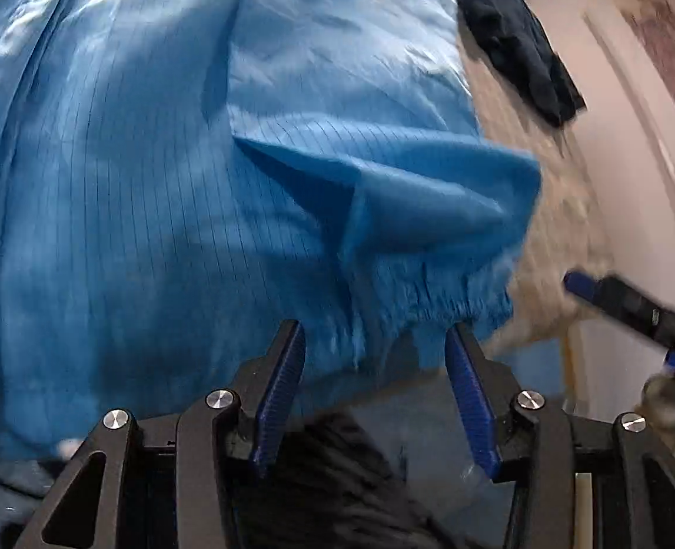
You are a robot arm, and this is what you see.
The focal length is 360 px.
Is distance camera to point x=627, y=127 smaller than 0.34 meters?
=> Nope.
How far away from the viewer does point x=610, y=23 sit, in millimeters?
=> It's roughly 788 millimeters from the lens.
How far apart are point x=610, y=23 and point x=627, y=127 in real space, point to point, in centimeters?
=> I'd say 43.5 centimeters.
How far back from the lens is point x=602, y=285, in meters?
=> It's 0.163 meters away.
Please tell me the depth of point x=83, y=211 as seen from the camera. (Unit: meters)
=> That's 0.112 meters.
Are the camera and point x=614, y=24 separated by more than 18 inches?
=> Yep.
